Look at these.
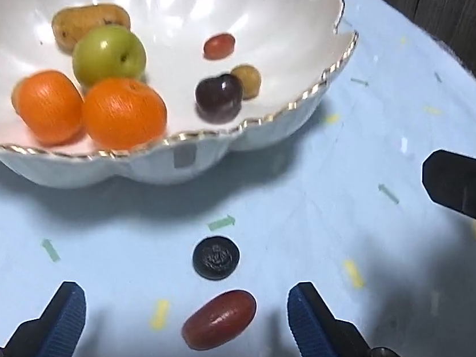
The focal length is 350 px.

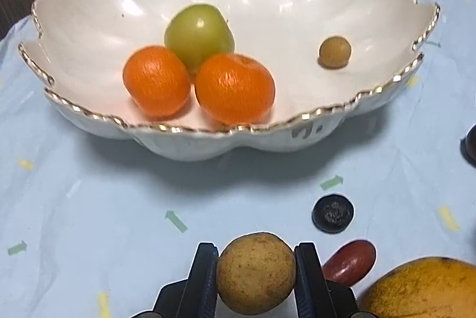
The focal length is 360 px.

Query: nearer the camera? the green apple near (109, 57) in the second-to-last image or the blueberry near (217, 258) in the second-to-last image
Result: The blueberry.
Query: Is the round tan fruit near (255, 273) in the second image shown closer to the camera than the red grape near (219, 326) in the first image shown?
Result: Yes.
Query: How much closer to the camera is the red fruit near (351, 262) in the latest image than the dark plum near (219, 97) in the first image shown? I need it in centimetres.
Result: 4cm.
